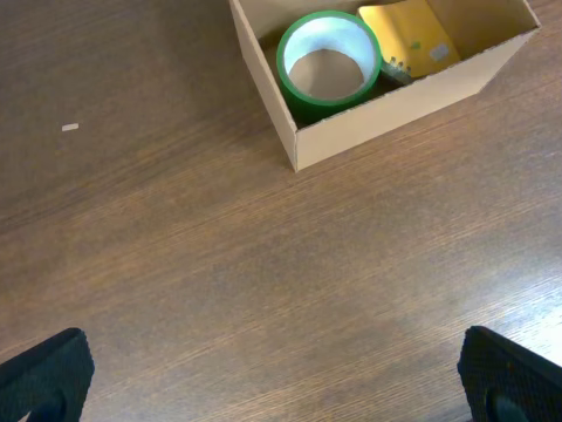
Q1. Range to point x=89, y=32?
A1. 40.0 cm.

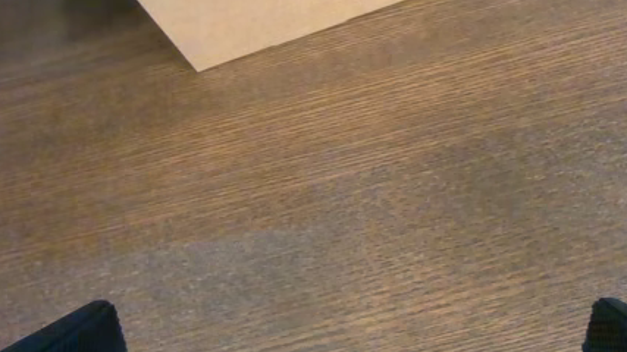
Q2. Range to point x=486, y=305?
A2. 18.5 cm.

